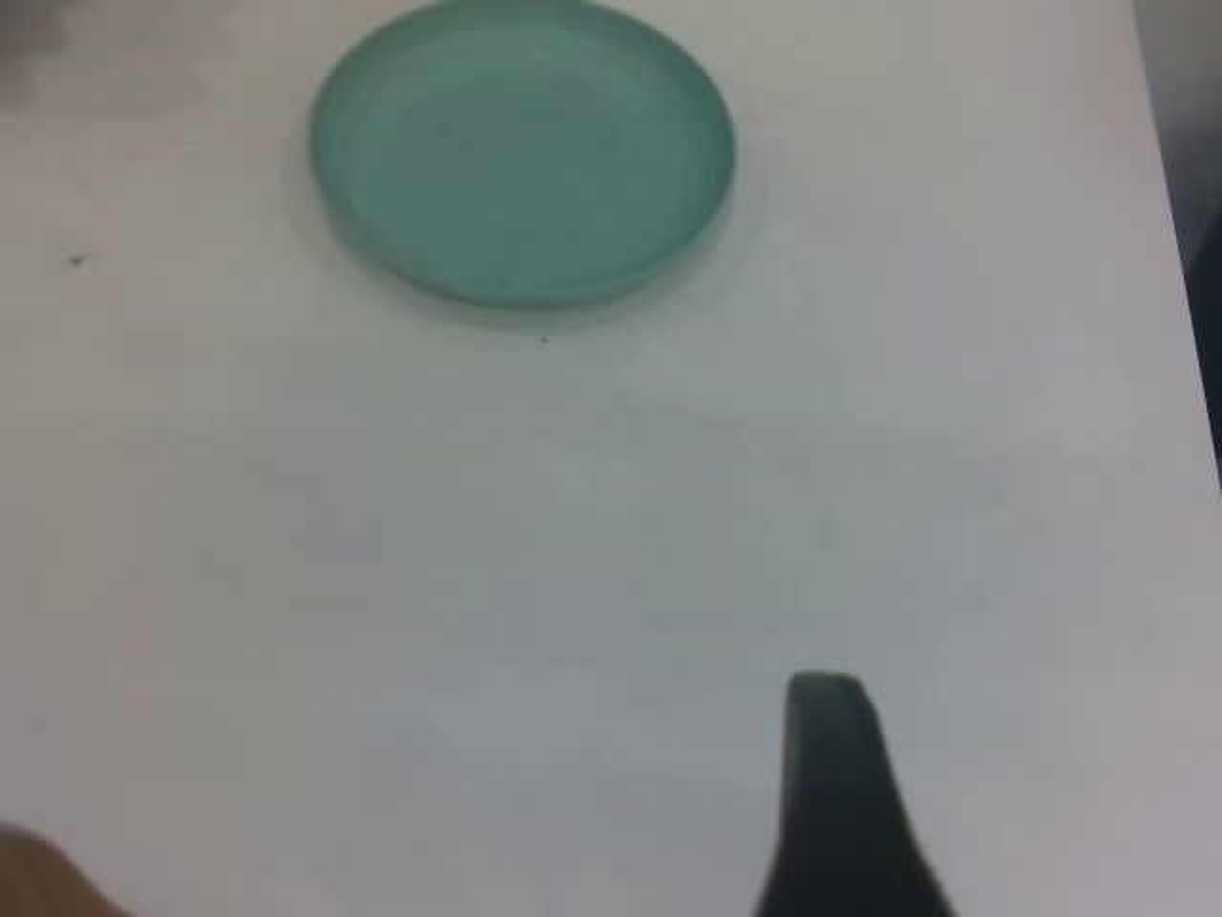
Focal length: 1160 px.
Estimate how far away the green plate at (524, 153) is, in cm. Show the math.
Actual size ≈ 20.3 cm
Edge pixels: (312, 153), (734, 153)
Size in pixels = 734 − 312 = 422 px
Distance from the camera = focal length × actual size / size in pixels = 1160 × 20.3 / 422 = 55.8 cm
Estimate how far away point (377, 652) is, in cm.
44.8
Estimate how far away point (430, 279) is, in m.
0.53
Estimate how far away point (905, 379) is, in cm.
53.0
